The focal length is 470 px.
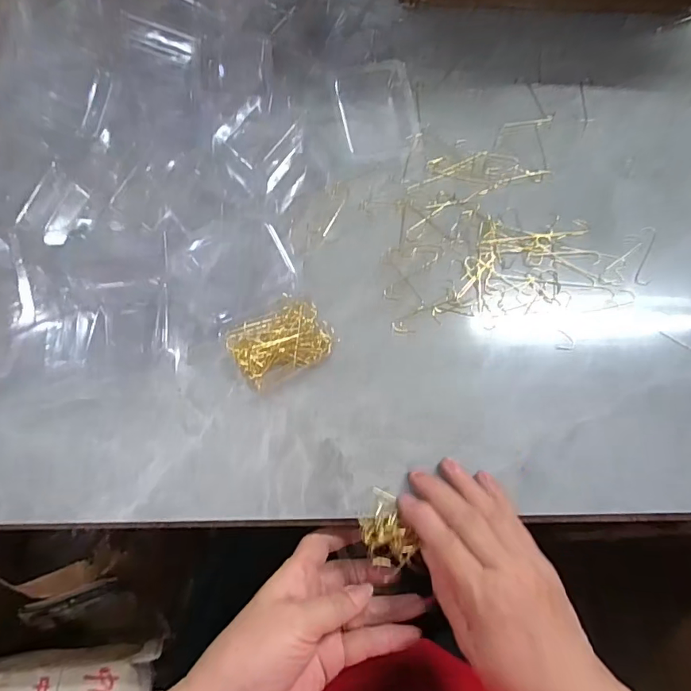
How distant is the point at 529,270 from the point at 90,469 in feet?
1.24

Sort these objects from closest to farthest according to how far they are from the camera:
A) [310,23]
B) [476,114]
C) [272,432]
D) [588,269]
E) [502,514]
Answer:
[502,514] < [272,432] < [588,269] < [476,114] < [310,23]

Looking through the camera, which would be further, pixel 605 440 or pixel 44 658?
pixel 44 658

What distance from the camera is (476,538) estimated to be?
0.29 metres

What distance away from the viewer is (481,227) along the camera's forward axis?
1.376ft

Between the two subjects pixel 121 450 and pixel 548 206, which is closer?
pixel 121 450

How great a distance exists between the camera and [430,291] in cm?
39.3

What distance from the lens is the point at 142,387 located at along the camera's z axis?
35.2 centimetres

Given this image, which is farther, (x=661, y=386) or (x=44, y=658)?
(x=44, y=658)

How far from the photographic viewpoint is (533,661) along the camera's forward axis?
25.6 cm

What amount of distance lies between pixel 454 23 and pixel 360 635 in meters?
0.61

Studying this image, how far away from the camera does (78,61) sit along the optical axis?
0.49m

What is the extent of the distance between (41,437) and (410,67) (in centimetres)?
48.6

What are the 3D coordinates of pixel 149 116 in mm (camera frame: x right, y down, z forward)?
(-180, -211, 433)

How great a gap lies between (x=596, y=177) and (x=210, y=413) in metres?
0.42

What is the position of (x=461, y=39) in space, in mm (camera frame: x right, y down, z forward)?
(129, -341, 524)

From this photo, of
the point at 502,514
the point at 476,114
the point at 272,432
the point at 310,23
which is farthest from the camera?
the point at 310,23

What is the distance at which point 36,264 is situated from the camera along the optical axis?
0.37m

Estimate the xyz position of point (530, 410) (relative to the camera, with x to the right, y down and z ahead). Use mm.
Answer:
(141, 49, 357)

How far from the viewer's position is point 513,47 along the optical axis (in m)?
0.52

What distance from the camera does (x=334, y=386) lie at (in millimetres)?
357

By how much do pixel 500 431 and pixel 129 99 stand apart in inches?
17.01

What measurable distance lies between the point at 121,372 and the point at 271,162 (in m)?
0.23
